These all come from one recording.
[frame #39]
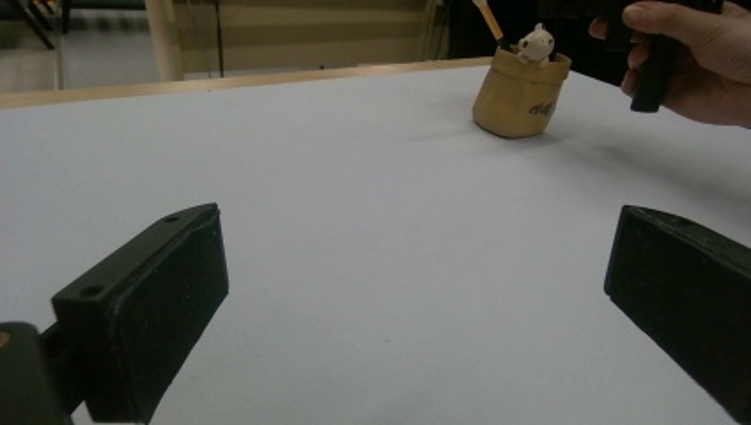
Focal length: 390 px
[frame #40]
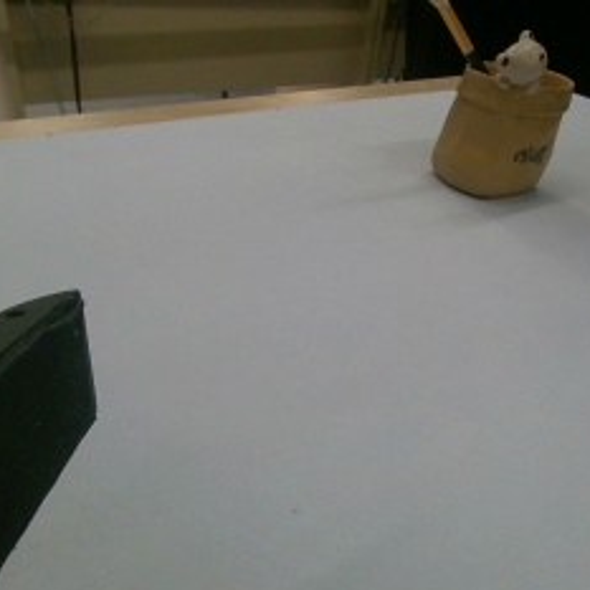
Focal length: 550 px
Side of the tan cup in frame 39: right.
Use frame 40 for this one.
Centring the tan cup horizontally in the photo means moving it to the left.
